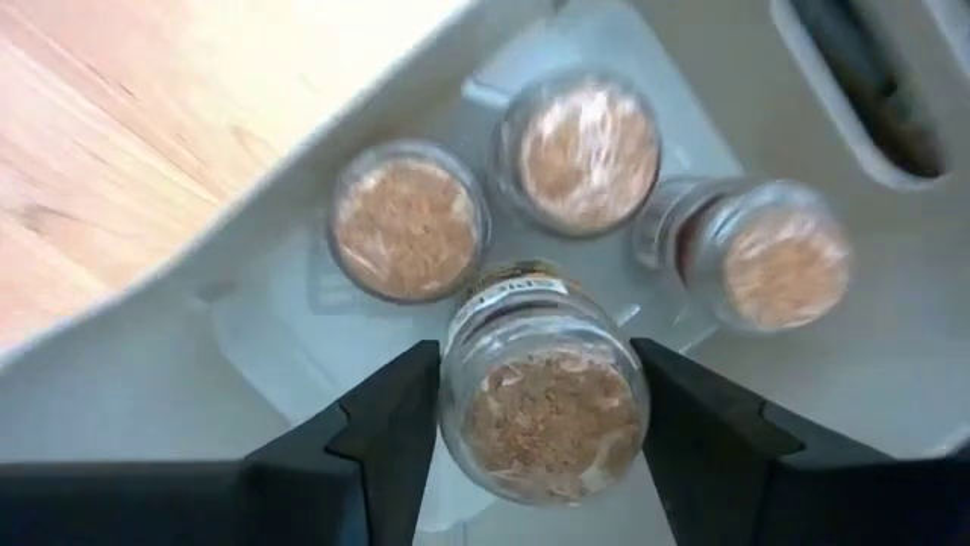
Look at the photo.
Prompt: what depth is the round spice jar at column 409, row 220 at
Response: 104 millimetres

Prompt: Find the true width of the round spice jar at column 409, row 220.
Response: 35 millimetres

